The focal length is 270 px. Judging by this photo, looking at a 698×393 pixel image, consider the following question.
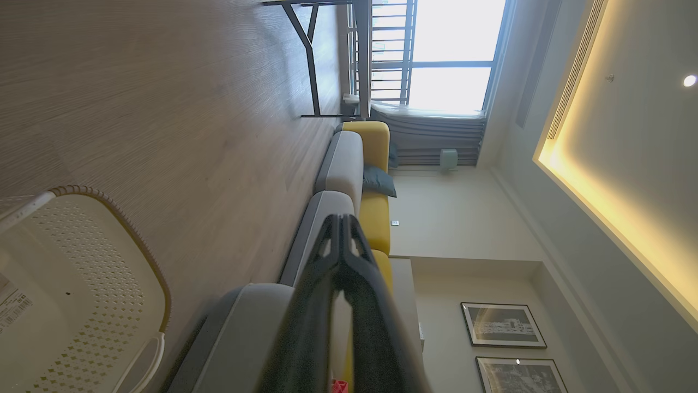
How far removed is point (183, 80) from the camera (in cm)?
69.5

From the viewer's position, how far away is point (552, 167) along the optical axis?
261.0 cm

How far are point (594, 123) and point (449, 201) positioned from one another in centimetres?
150.9

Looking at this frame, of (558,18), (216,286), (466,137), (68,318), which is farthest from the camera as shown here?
(466,137)

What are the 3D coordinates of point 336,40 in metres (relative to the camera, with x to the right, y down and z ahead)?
(-0.113, -1.666, 2.995)

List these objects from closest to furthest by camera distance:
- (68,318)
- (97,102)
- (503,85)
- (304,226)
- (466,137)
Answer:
(68,318) < (97,102) < (304,226) < (503,85) < (466,137)

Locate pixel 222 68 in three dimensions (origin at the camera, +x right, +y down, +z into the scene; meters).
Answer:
(-0.412, -0.394, 0.874)

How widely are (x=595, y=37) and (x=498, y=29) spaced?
47.06 inches

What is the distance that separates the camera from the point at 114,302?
1.429 ft

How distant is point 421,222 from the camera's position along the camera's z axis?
2.897m

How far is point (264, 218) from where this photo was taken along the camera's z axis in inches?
48.05

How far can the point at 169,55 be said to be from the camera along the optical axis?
2.121 feet

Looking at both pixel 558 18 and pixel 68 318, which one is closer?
pixel 68 318

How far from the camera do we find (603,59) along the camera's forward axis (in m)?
2.088

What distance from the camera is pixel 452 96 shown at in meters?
3.617

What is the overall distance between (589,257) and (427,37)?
288.9cm

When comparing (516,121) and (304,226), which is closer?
(304,226)

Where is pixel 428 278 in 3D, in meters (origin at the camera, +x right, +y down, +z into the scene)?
(0.802, 0.900, 2.603)

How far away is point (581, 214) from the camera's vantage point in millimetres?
2151

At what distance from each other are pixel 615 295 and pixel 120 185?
9.016 feet

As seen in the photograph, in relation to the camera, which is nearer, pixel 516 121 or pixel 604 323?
pixel 604 323

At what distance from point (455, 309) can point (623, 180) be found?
162.8 cm

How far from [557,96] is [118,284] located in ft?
10.849
